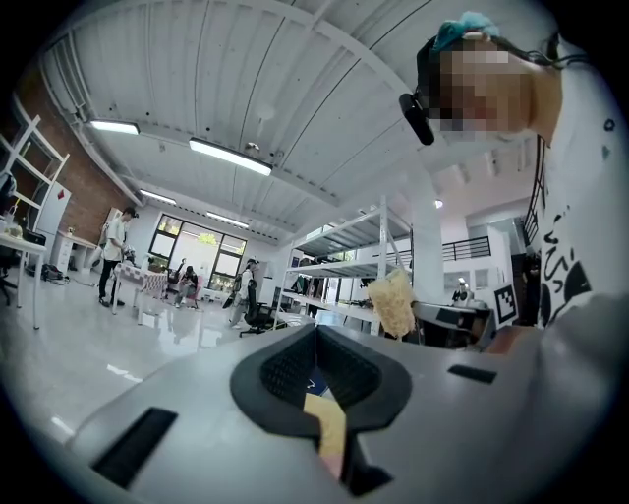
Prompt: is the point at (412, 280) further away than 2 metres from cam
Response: no

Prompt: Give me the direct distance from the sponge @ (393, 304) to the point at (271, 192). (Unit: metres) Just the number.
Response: 3.42

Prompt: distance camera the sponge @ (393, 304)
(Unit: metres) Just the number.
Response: 0.19

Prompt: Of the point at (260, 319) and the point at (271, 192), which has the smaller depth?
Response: point at (260, 319)

